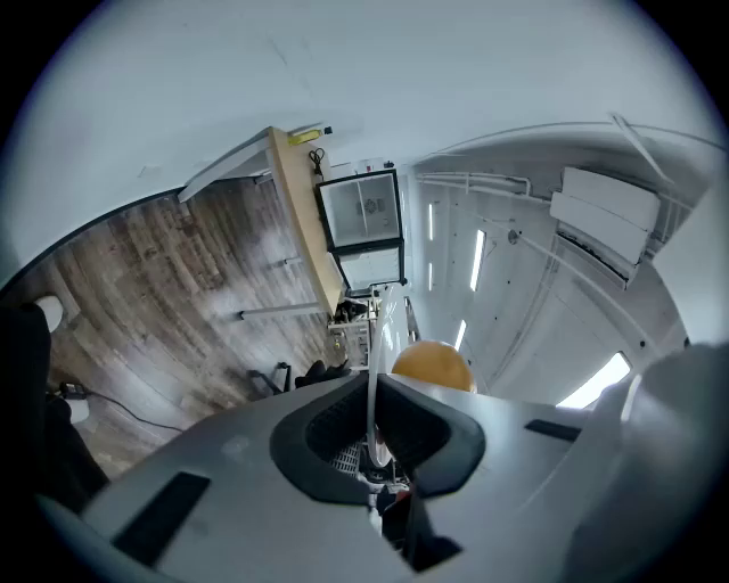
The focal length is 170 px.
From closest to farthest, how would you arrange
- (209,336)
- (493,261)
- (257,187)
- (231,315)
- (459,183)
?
1. (209,336)
2. (231,315)
3. (257,187)
4. (459,183)
5. (493,261)

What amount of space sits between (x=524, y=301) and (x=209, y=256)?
160.01 inches

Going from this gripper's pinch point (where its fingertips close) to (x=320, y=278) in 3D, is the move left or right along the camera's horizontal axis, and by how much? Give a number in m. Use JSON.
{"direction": "left", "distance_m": 0.244}

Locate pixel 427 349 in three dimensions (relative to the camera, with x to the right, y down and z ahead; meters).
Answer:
(0.048, 0.046, 0.127)

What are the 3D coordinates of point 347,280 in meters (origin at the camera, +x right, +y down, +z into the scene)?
(-0.128, -0.073, 1.183)

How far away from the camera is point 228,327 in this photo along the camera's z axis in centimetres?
95.0

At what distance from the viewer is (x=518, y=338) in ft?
7.806

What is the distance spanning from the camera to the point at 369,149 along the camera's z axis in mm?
1433

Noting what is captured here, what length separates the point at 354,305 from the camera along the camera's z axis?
2952 mm

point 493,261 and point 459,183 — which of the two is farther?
point 493,261

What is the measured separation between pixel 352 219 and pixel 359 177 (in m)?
0.339

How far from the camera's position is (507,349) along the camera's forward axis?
290.0 cm

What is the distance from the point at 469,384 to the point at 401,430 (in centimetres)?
7.2

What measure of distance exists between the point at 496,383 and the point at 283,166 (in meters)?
5.047

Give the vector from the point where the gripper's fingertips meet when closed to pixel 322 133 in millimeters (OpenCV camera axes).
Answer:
(-201, -754, 482)

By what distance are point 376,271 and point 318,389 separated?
1.124 metres

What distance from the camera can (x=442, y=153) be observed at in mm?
2007

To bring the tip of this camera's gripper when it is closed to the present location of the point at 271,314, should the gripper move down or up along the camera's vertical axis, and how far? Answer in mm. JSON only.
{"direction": "down", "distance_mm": 103}

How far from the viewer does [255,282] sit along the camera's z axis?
1272mm

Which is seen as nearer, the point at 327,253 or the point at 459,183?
the point at 327,253

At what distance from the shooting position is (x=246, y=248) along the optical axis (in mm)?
1193

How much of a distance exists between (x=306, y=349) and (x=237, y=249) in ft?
4.365

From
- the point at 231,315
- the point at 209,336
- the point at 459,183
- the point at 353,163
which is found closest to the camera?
the point at 209,336

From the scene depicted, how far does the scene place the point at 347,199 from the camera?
3.493 feet

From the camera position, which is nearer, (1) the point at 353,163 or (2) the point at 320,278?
(2) the point at 320,278

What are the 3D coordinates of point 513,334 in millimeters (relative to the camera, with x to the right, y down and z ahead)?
(2879, 847, 2724)

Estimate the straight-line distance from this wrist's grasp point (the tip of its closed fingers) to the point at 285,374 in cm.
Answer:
170.8
